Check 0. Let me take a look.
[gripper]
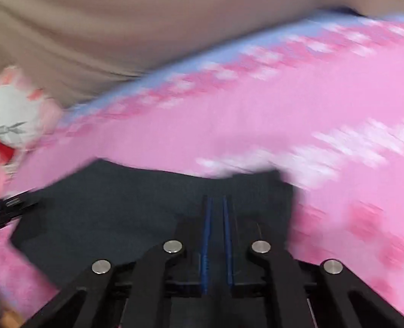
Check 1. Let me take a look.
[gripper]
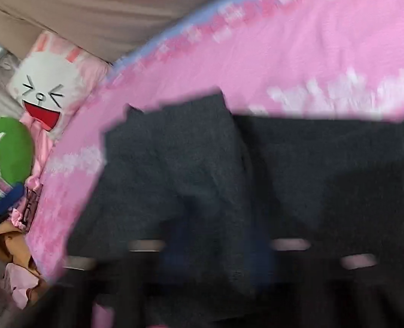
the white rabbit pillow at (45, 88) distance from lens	657 millimeters
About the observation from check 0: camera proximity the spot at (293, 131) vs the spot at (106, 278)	the spot at (106, 278)
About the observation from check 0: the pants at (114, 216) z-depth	267 millimeters
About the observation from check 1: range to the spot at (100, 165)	332 millimeters
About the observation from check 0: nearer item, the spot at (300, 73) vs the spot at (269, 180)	the spot at (269, 180)
